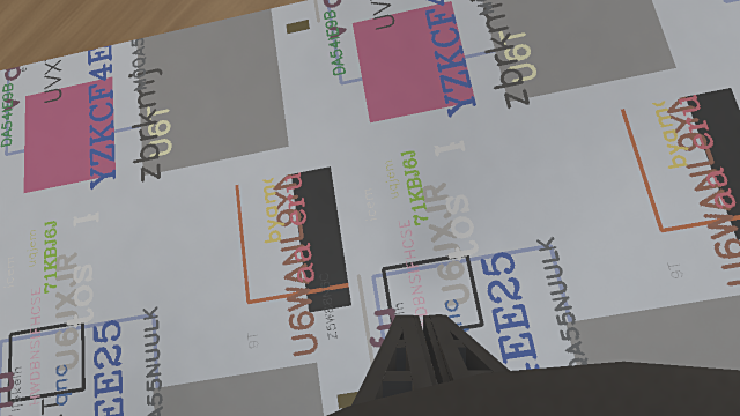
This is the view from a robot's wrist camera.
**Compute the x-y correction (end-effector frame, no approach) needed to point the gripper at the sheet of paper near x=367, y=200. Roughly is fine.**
1 cm to the left, 3 cm up

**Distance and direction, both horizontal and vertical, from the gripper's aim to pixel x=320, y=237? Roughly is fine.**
3 cm to the left, 2 cm up

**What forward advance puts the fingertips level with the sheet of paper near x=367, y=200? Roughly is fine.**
3 cm

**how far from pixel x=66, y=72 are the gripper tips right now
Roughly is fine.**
16 cm

